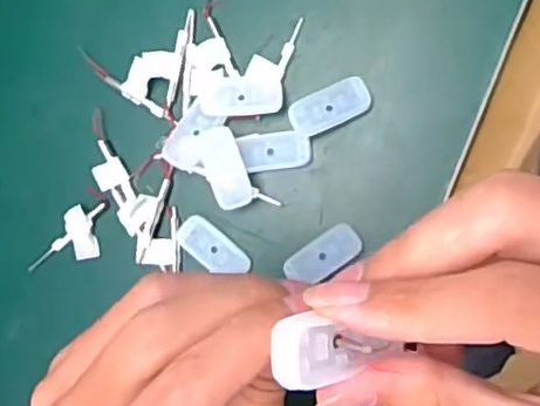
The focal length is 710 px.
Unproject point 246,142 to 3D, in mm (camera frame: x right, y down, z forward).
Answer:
(-13, -33, 394)

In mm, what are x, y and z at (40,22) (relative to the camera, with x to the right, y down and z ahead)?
(-135, -106, 428)

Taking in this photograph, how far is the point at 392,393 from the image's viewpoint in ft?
0.63

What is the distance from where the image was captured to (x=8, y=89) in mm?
434

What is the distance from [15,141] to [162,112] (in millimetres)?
100

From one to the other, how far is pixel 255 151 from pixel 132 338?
207mm

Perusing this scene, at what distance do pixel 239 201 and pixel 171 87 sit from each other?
0.08 meters

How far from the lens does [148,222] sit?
0.40 metres

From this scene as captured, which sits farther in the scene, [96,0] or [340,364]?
[96,0]

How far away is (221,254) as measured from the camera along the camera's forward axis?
397 mm

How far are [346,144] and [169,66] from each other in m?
0.11

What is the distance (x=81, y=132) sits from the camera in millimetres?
416

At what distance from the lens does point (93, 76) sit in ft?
1.36

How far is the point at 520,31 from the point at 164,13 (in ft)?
0.66

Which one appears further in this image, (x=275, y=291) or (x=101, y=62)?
(x=101, y=62)

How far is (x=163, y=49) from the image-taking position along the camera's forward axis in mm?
402

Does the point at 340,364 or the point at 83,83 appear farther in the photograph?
the point at 83,83

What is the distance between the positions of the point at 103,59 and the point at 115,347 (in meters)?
0.25

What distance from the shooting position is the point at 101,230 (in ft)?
1.37

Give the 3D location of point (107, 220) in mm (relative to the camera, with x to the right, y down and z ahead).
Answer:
(-94, 10, 417)

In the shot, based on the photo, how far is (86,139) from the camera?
41.5cm
